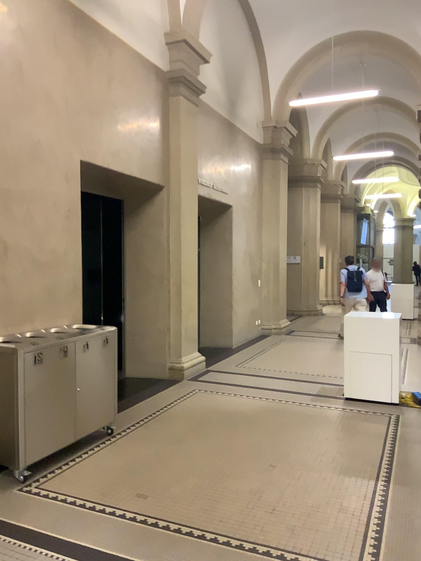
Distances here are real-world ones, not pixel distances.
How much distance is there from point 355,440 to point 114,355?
233 cm

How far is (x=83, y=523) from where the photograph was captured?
2.89 metres

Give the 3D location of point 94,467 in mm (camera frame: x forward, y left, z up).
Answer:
(3664, 907, -1513)

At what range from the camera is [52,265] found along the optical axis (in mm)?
4453

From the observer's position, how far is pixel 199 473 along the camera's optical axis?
355 cm

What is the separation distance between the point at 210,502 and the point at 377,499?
44.1 inches

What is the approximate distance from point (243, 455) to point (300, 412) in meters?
1.31

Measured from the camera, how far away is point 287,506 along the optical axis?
10.0 ft

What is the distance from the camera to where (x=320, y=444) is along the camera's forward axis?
4074 mm

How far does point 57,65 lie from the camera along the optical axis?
4.52 metres

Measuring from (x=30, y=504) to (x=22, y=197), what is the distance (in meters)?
2.46

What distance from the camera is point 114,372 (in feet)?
14.5

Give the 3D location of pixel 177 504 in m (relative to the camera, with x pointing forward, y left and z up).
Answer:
(3.10, 0.21, -1.53)

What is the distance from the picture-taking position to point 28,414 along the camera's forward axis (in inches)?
137

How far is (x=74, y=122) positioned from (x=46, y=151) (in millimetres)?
562

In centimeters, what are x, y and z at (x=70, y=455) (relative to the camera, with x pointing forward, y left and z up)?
(386, 115, -150)

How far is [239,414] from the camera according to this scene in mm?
4918
